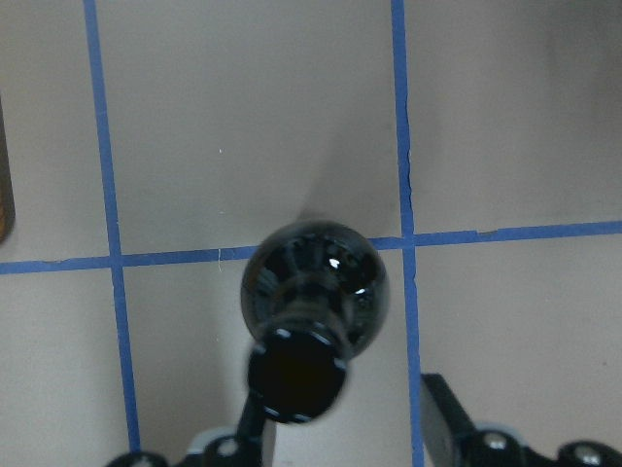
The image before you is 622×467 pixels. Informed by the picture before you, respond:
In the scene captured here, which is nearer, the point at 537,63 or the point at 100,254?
the point at 537,63

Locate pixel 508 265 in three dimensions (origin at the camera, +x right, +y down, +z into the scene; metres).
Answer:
(0.152, 0.027, 0.356)

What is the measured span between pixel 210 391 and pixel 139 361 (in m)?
0.065

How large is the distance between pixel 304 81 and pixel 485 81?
14.0cm

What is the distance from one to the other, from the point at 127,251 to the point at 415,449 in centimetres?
28.9

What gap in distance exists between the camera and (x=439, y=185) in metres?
0.354

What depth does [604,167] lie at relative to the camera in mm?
347

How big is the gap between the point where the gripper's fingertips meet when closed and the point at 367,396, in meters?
0.227

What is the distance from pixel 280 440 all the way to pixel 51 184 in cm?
28.5

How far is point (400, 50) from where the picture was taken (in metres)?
0.347

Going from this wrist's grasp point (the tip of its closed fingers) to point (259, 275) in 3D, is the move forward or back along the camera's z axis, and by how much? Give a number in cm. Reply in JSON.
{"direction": "forward", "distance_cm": 3.4}

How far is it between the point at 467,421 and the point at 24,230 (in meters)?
0.384

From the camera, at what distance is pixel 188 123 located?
0.360m

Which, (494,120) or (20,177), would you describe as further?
(20,177)

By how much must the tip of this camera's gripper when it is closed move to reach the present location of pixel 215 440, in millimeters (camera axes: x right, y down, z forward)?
(-36, -8, -48)

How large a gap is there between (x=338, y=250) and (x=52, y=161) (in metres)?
0.292

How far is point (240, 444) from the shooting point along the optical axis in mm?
111

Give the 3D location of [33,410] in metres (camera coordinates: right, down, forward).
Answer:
(-0.246, 0.156, 0.387)

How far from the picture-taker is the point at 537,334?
36.0cm

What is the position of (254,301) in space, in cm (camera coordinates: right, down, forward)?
(-2.7, 3.1, 19.6)

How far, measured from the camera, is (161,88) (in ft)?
1.176

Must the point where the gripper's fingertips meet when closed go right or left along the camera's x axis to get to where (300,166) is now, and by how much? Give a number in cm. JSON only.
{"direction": "left", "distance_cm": 2.4}

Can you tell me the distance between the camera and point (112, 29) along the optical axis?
14.04 inches

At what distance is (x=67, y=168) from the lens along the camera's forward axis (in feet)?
1.207
